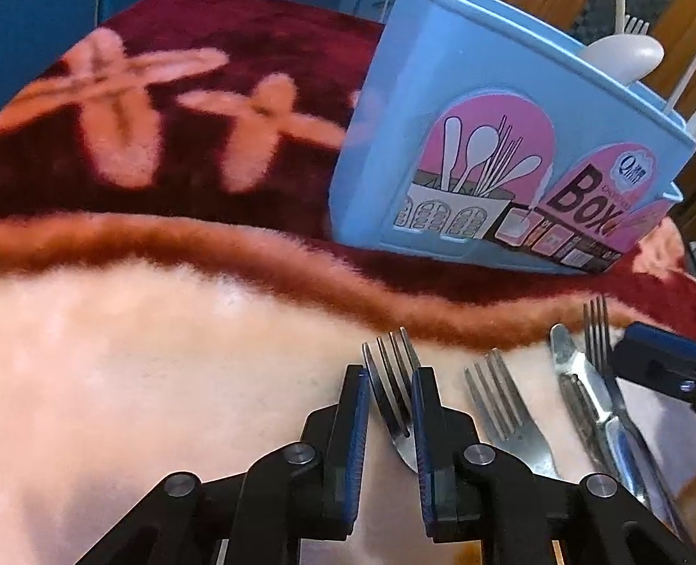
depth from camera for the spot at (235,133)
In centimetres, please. 18.7
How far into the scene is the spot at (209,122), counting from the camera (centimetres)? 18.6
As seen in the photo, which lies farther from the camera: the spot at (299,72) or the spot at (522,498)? spot at (299,72)
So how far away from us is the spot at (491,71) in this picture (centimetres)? 10.4
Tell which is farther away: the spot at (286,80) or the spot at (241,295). spot at (286,80)
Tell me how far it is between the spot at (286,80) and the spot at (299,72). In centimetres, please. 1.8
